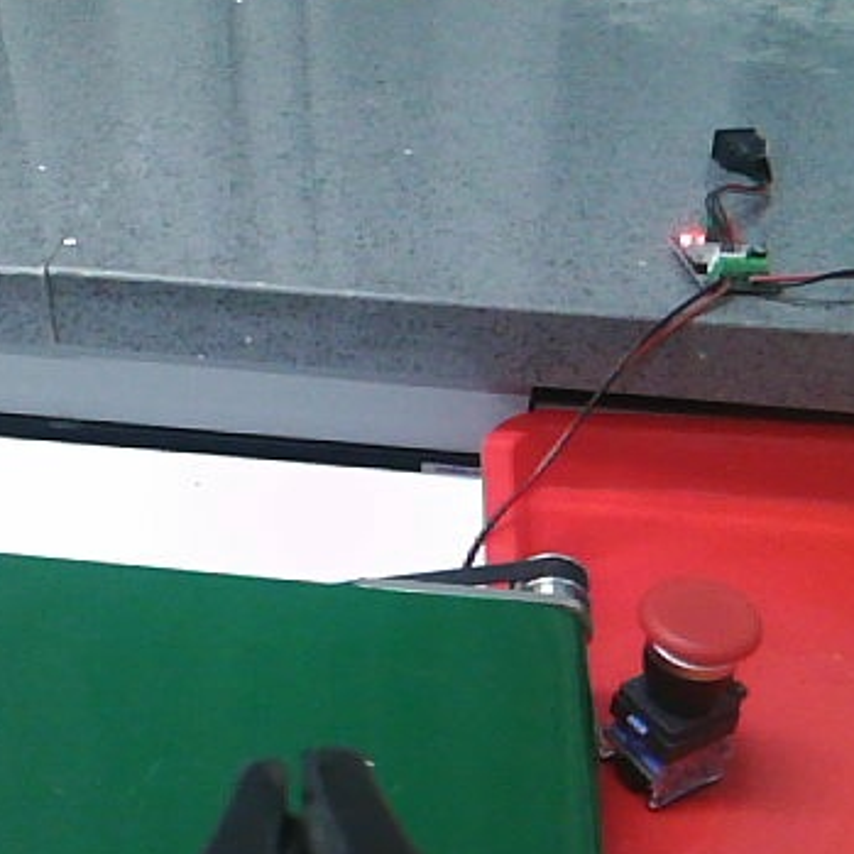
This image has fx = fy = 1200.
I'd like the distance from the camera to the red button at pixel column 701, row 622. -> 38 centimeters.
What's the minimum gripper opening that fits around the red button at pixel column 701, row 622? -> 4 centimeters.
